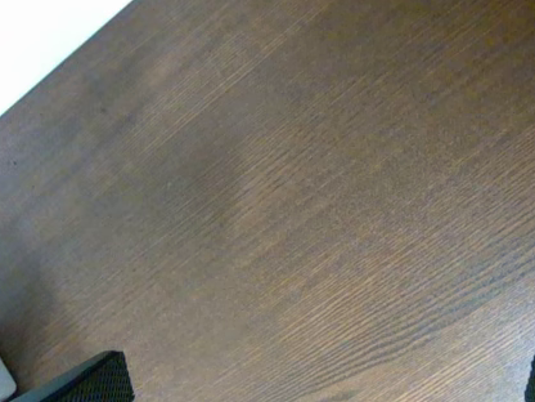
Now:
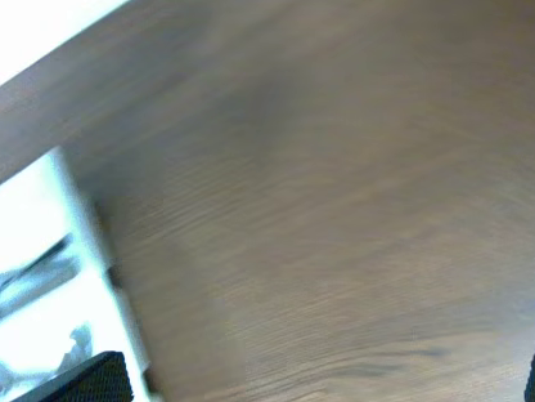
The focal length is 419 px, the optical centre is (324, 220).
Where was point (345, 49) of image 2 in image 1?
[205, 130]
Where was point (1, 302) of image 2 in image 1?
out of view
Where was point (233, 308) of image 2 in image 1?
[147, 400]
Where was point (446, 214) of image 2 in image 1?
[325, 262]
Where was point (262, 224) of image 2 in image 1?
[161, 309]
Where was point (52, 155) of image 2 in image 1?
out of view
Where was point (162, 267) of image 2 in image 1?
hidden
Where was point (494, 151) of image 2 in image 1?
[353, 195]
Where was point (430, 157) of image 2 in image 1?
[299, 213]
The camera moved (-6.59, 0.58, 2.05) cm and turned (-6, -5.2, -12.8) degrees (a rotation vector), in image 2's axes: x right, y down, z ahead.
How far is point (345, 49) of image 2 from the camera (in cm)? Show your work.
Match in image 1: (205, 130)
Lens distortion: small
Without the rotation = (205, 130) rotated by (6, 5.2, 12.8) degrees = (270, 65)
Shift in x = 270 − 345 = -75 px
Pixels from centre = 270 − 324 = -54 px
Depth = (focal length × move right − pixels from centre × move ahead) ÷ shift = (419 × (-6.59) − (-54) × 2.05) ÷ (-75) = (-2761.21 − (-110.7)) ÷ (-75) = -2650.51 ÷ (-75) = 35.3 cm
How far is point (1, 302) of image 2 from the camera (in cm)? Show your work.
Match in image 1: out of view, so can't triangulate
Depth by eye ≈ 43.3 cm
